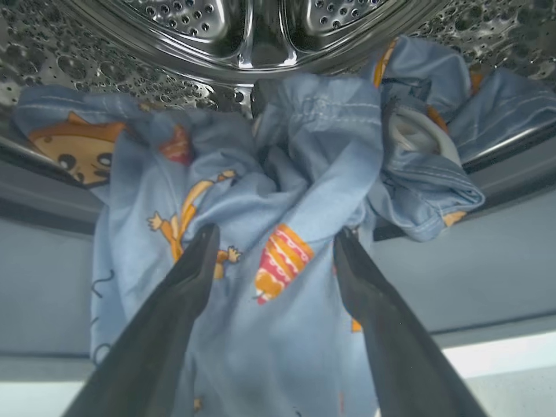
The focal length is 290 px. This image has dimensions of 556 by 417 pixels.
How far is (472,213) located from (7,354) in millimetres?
220

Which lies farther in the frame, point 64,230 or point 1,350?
point 64,230

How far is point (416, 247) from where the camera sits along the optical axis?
0.522 ft

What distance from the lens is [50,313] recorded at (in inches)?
4.84

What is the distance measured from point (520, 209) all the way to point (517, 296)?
0.04 meters

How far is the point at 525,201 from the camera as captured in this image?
5.01 inches

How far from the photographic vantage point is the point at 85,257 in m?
0.14

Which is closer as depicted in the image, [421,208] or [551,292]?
[551,292]

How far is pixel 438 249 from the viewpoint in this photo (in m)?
0.15

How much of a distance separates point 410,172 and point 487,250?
5.5cm

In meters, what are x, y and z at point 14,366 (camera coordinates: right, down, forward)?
(-0.104, 0.062, 0.109)

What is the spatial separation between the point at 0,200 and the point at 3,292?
4.1 centimetres

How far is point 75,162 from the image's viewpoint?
0.14 m

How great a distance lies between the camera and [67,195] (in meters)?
0.14

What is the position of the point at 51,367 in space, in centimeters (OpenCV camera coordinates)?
(-9.4, 6.6, 11.7)

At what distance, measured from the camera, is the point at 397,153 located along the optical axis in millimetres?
166

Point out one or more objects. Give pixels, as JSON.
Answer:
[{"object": "clothes", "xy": [286, 173]}]
